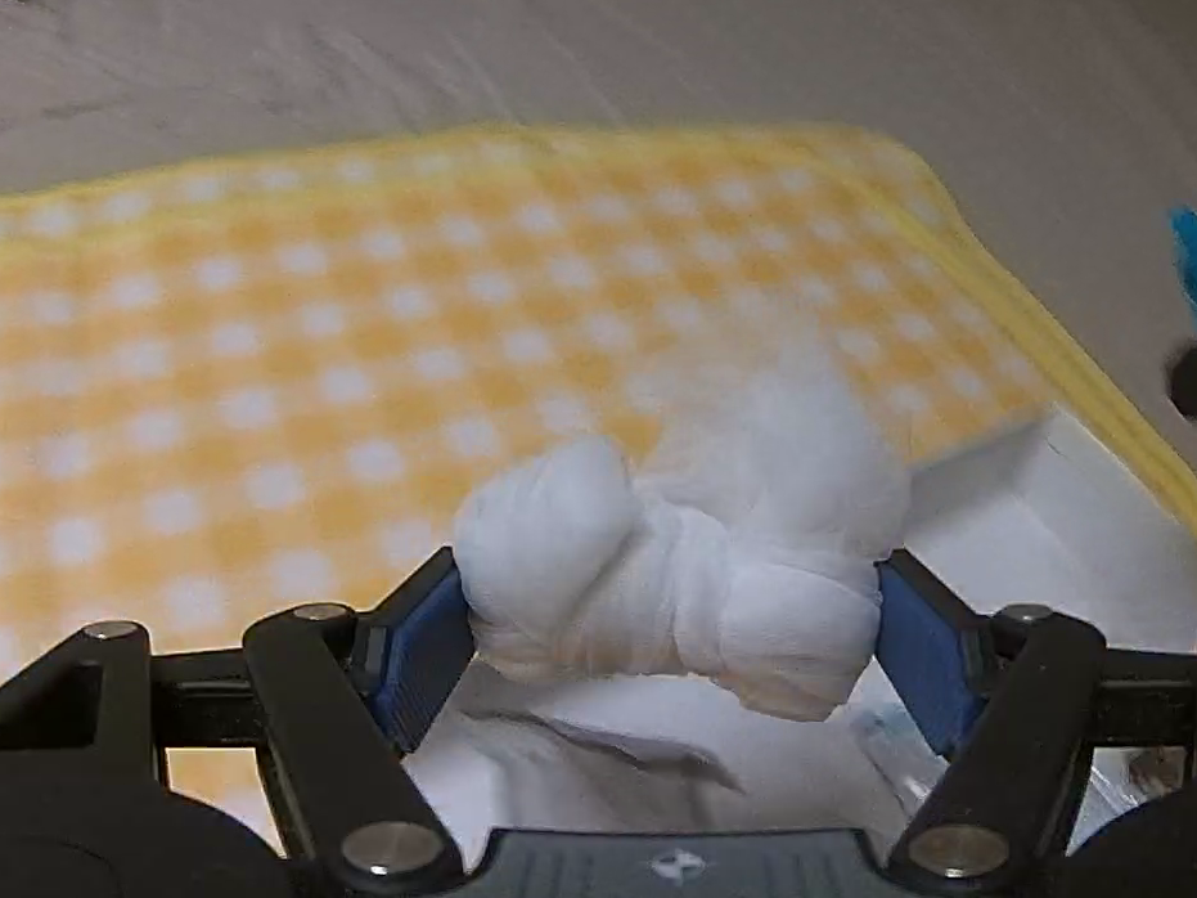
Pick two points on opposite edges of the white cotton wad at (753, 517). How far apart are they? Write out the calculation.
Physical size ≈ 6.4 cm
Endpoints: (492, 480), (899, 539)
Size in pixels = √((899 - 492)² + (539 - 480)²) = 411 px
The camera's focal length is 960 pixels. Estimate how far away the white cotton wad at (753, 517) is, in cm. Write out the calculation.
Depth = focal length × physical size / size in pixels = 960 × 6.4 / 411 = 14.9 cm
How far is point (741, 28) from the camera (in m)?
0.692
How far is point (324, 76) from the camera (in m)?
0.529
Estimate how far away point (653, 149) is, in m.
0.535
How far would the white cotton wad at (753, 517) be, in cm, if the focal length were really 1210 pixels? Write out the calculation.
Depth = focal length × physical size / size in pixels = 1210 × 6.4 / 411 = 18.8 cm
